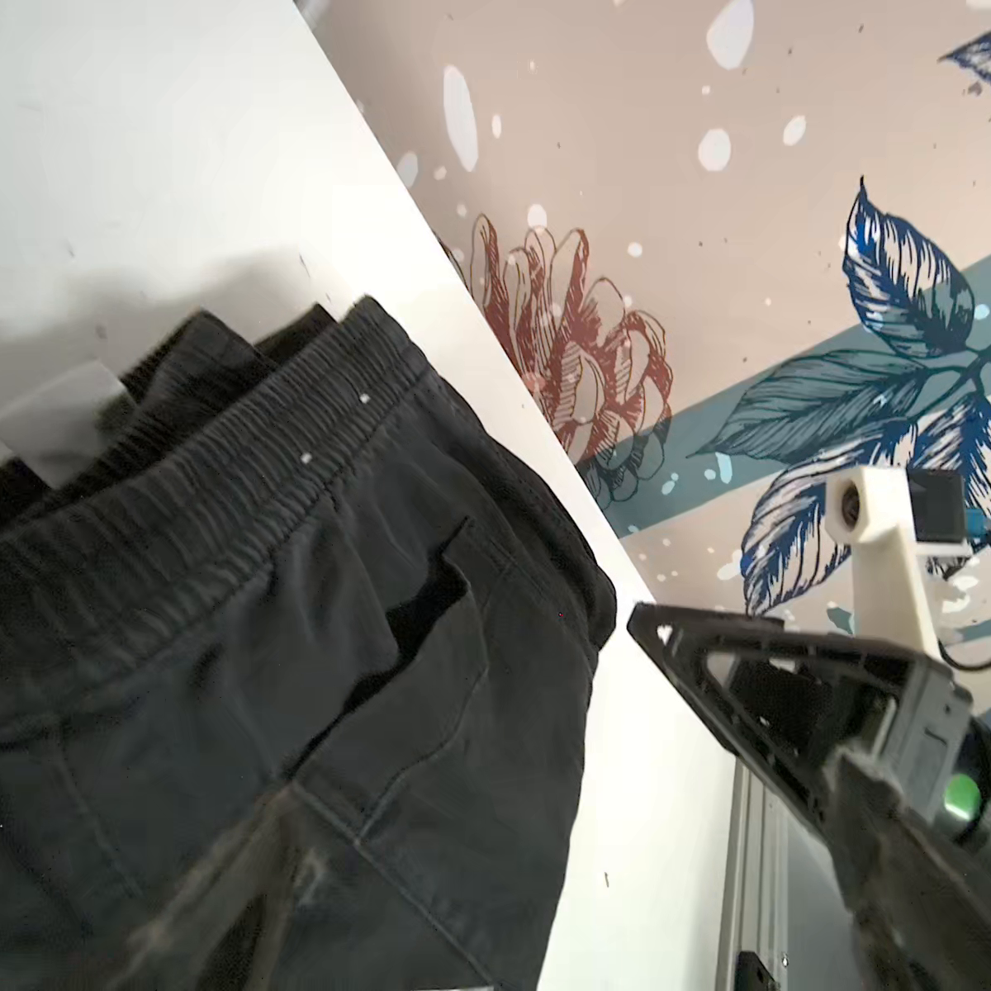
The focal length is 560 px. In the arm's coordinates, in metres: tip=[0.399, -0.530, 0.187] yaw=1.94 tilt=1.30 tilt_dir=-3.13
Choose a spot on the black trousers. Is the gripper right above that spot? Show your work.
Black trousers: pixel (347, 593)
Spot straight below the gripper: (161, 868)
Offset right in the image ~ 0.013 m
Offset up in the image ~ 0.081 m
Image right, in the arm's axes = (cos(yaw), sin(yaw)) = (cos(1.94), sin(1.94)) = (-0.361, 0.933)
Image up, in the arm's axes = (-sin(yaw), cos(yaw)) = (-0.933, -0.361)
Move = offset right * image right + offset up * image up = 0.013 * (-0.361, 0.933) + 0.081 * (-0.933, -0.361) = (-0.080, -0.017) m
Target = tip + move = (0.399, -0.530) + (-0.080, -0.017) = (0.319, -0.547) m
Distance to move = sqrt((-0.080)**2 + (-0.017)**2) = 0.082 m
Lined up (within 0.02 m)? 0.082 >= 0.02, so no
